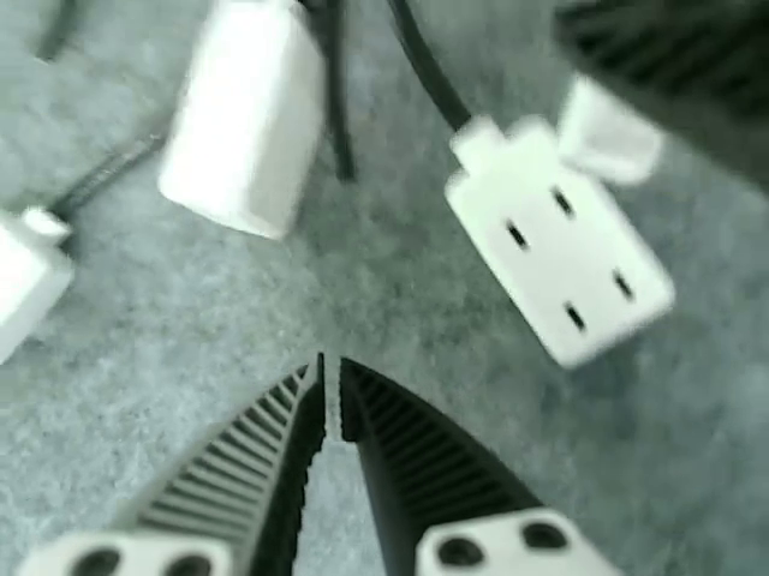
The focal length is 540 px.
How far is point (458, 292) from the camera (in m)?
0.142
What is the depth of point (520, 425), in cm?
14.1
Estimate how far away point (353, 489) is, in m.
0.149
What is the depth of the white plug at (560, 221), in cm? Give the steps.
Actual size ≈ 2.9 cm
Endpoints: (491, 270), (604, 191)
Size in pixels = √((604 − 491)² + (270 − 191)²) = 138 px
Depth = focal length × actual size / size in pixels = 540 × 2.9 / 138 = 11.3 cm
